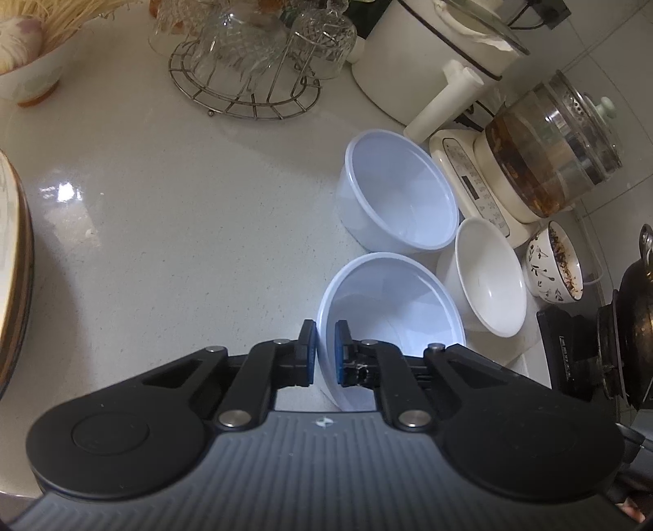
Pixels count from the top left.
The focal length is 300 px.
The camera sees the white pot at x=429, y=53 at a depth of 0.26 meters.
The estimated distance from the white ceramic bowl at x=490, y=278 to the translucent white plastic bowl at x=392, y=311 is 0.16 meters.
Comparing how far the translucent white plastic bowl at x=392, y=311 and the white ceramic bowl at x=490, y=278 are from the camera, the nearer is the translucent white plastic bowl.
For the white counter at x=184, y=204 versus the surface at x=415, y=43, closer to the camera is the white counter at x=184, y=204.
The distance between the camera and the surface at x=314, y=255 comes out to 0.23 meters.
Measured from the camera, the farther of the surface at x=347, y=282 and the surface at x=267, y=85 is the surface at x=267, y=85.
